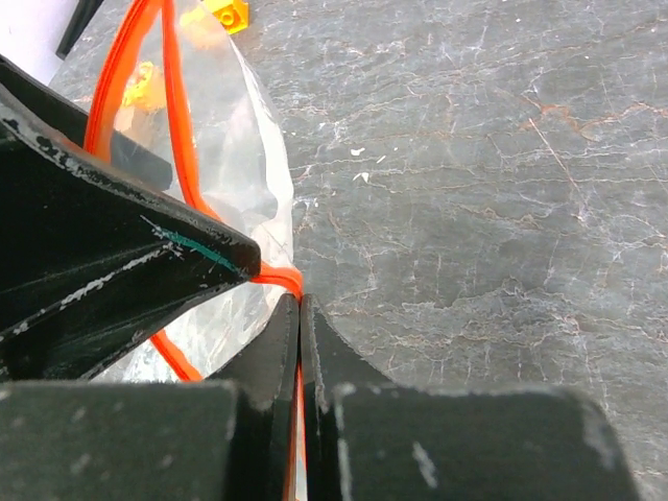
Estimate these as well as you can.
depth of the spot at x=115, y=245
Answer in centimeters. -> 10.9 cm
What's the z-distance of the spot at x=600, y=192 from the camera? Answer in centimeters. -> 27.4 cm
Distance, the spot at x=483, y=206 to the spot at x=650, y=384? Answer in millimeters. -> 130 mm
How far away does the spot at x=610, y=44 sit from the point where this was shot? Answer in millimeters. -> 311 mm
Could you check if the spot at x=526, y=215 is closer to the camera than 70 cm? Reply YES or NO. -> YES
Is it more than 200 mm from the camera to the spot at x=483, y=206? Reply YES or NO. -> YES
